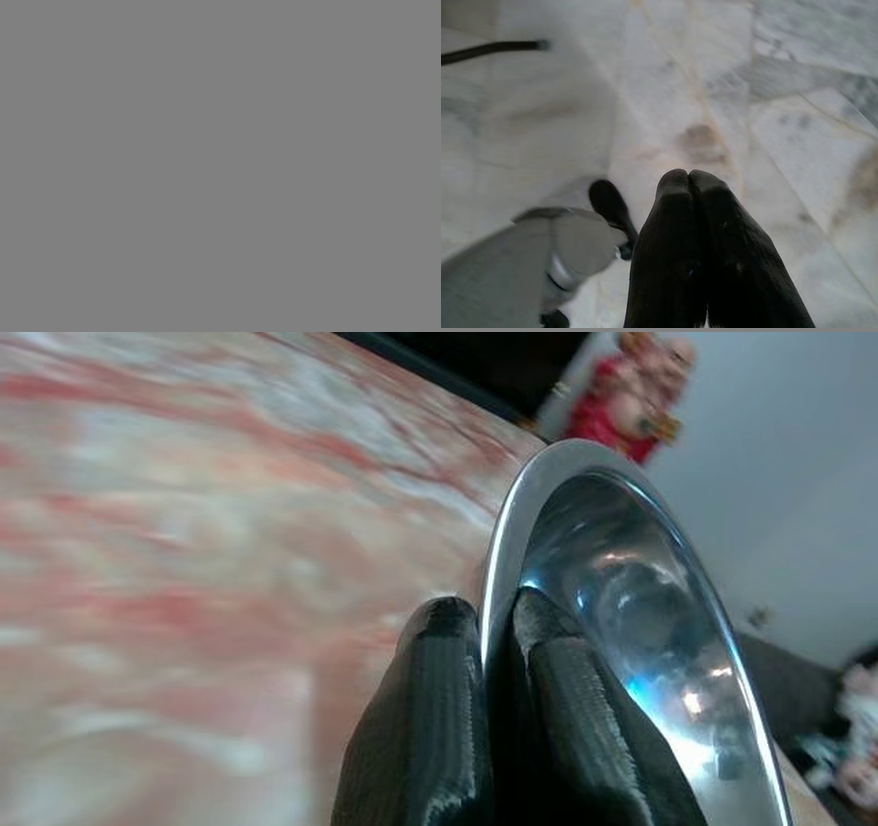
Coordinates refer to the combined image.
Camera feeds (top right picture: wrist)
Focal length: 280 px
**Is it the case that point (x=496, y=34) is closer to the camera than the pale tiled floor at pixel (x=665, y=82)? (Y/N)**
N

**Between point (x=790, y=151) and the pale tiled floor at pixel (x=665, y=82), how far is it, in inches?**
I'd say 13.9 in.

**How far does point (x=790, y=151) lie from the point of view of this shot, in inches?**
Around 26.7 in.

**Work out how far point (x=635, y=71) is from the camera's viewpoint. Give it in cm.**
69.0 cm from the camera.

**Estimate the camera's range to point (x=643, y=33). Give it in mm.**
Estimated at 697 mm.

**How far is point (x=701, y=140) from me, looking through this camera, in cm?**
Somewhere near 67.7 cm.

